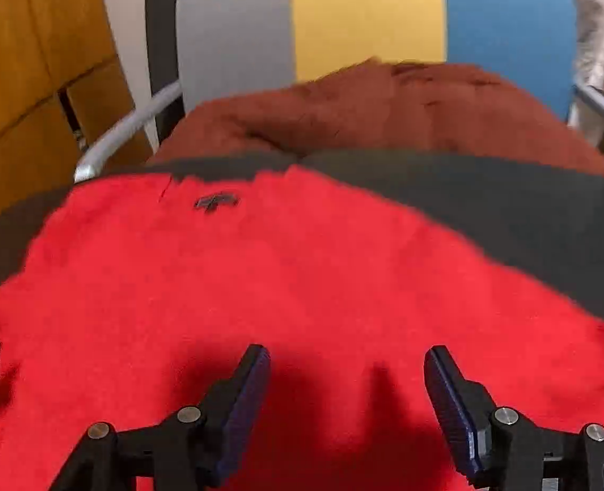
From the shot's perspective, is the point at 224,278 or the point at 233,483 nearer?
the point at 233,483

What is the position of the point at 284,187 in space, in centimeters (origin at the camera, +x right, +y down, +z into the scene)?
(-1.7, -5.3, 29.8)

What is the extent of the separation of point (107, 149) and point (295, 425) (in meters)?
0.731

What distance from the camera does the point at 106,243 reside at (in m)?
0.295

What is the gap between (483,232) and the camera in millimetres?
239

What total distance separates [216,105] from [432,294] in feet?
2.041

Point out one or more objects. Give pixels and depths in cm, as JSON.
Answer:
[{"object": "dark worktop", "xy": [533, 222], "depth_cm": 23.6}, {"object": "rust-brown garment", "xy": [390, 116], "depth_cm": 45.1}, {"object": "striped chair", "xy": [369, 5], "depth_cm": 61.8}]

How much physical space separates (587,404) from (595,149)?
1.476 feet

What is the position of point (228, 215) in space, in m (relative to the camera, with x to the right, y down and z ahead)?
(-0.066, -0.027, 0.288)

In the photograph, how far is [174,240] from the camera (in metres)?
0.278

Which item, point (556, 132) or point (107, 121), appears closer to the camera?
point (556, 132)

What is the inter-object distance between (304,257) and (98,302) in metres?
0.187

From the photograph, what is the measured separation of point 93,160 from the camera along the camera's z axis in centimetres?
60.3

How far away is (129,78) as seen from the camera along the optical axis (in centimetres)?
117.0

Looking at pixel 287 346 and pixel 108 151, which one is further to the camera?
pixel 108 151

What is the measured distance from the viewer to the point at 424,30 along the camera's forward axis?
61.6cm

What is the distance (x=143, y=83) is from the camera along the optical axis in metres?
1.175

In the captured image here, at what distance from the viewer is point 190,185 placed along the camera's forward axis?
1.119 feet
